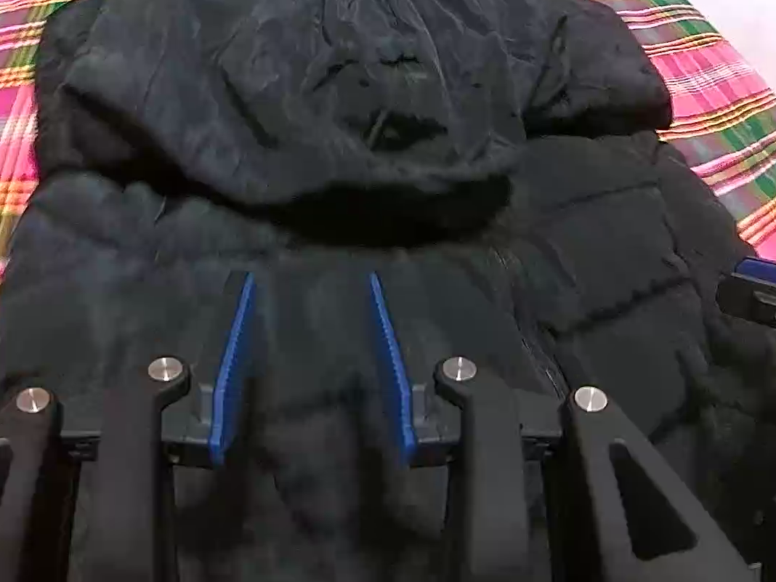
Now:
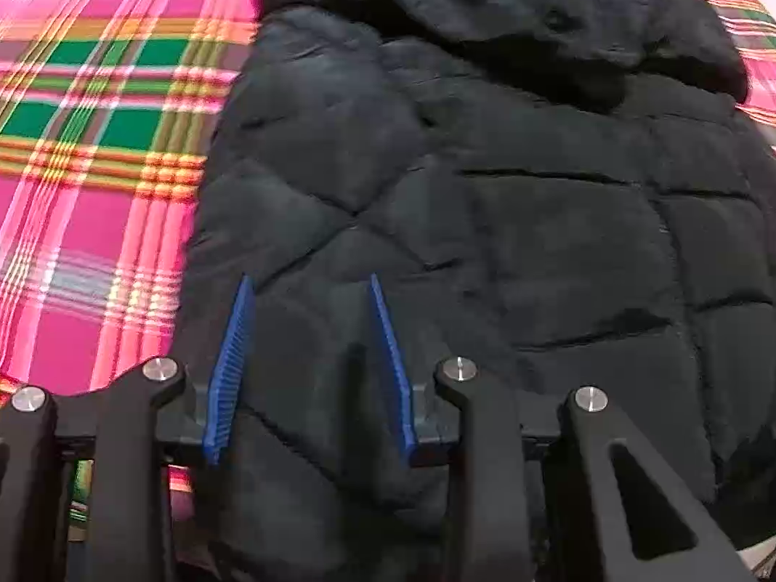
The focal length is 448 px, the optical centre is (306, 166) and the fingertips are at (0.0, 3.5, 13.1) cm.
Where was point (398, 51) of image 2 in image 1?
[176, 233]
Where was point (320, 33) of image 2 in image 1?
[80, 222]
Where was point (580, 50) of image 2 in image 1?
[430, 183]
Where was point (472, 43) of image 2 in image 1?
[269, 205]
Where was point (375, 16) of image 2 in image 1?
[151, 174]
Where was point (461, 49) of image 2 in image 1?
[259, 210]
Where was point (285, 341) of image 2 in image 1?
out of view
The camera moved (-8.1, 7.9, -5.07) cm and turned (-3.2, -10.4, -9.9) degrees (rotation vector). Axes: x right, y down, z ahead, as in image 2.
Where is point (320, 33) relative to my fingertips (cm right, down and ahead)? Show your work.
In image 1: (80, 222)
Lens distortion: too large to triangulate
Depth ≈ 26.1 cm
Right of the camera ≈ 0.9 cm
Down from the camera ≈ -8.0 cm
Offset = (right, down, depth) - fingertips = (0.9, -8.0, 26.1) - (0.0, 3.5, 13.1) = (0.9, -11.5, 13.0) cm
Between the fingers? no
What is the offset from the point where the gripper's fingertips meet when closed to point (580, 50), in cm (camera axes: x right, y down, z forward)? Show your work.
In image 1: (430, 183)
Lens distortion: too large to triangulate
Depth ≈ 23.1 cm
Right of the camera ≈ 16.9 cm
Down from the camera ≈ -7.1 cm
Offset = (right, down, depth) - fingertips = (16.9, -7.1, 23.1) - (0.0, 3.5, 13.1) = (16.9, -10.6, 10.0) cm
Between the fingers? no
